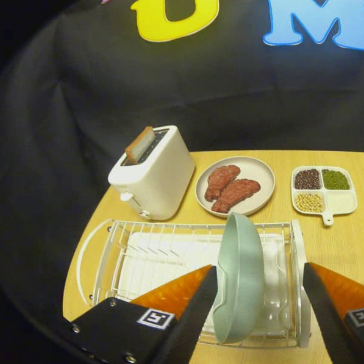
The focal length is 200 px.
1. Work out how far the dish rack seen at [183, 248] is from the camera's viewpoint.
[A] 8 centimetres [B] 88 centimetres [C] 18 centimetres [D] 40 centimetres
D
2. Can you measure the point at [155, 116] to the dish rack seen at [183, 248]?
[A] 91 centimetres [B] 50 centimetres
B
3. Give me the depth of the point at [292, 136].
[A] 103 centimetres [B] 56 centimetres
B
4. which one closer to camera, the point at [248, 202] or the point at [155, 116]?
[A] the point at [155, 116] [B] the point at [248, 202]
B
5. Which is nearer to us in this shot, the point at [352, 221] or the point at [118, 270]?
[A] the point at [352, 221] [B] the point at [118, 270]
A
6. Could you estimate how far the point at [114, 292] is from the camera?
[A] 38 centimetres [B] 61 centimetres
A
